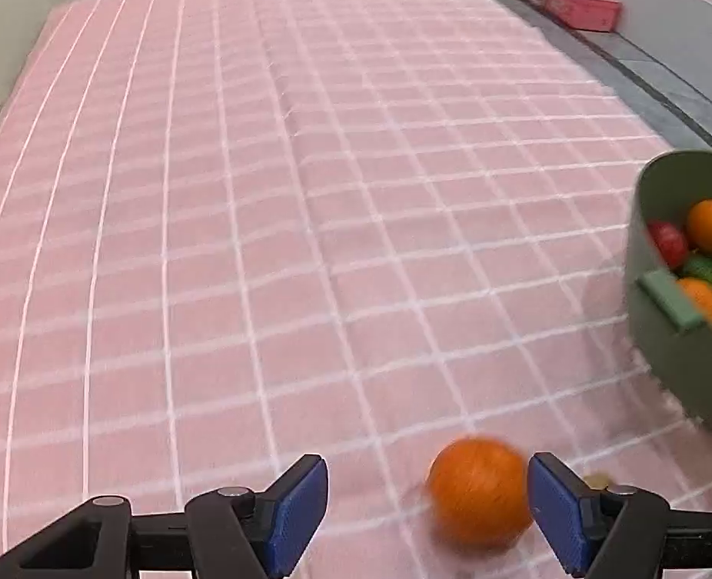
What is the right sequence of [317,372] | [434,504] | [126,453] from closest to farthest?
[434,504] → [126,453] → [317,372]

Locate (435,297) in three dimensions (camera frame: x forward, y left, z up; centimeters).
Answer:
(32.7, -4.5, -0.5)

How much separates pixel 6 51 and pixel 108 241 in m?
0.552

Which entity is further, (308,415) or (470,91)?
(470,91)

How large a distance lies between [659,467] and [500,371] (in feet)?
0.321

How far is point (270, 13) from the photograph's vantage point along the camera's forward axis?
0.664 meters

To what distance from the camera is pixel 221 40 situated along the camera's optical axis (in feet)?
1.972

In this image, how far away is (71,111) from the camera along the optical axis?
1.632ft

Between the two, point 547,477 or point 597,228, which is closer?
point 547,477

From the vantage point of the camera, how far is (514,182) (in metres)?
0.411

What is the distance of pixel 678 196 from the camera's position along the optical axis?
1.047 ft

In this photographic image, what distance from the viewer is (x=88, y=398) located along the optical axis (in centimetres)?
27.6

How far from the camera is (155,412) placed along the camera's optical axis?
0.271m

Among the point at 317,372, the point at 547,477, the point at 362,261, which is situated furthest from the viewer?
the point at 362,261

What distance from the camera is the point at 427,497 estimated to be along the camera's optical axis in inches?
9.46

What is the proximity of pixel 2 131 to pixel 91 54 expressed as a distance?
170mm

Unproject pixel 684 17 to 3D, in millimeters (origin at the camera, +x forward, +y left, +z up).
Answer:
(1520, -1042, 927)

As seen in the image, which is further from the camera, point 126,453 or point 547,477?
point 126,453

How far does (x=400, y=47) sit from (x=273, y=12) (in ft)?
0.643

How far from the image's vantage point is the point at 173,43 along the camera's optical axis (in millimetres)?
601

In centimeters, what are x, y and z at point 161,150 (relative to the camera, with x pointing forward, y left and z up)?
(43.7, 15.8, 11.2)

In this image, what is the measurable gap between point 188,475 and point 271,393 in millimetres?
59
